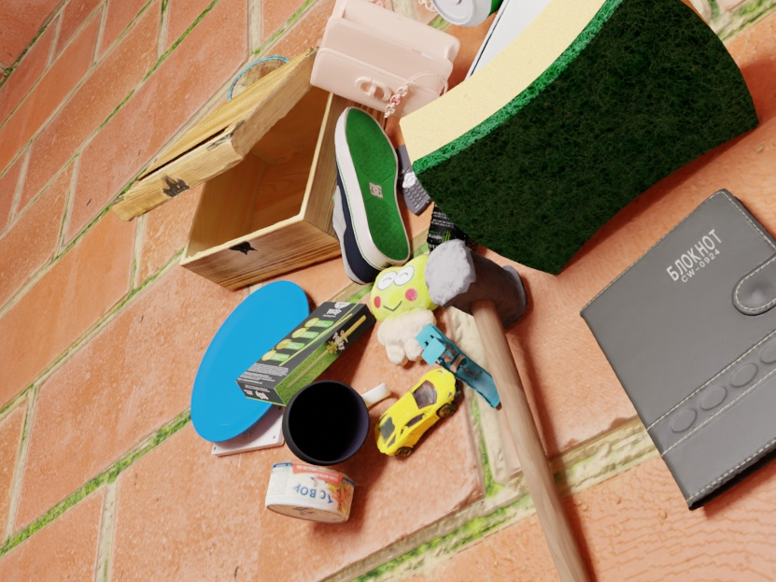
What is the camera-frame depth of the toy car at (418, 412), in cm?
84.1
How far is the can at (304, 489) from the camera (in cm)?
86.0
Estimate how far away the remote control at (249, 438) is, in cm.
104.8
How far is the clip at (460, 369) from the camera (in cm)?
80.1
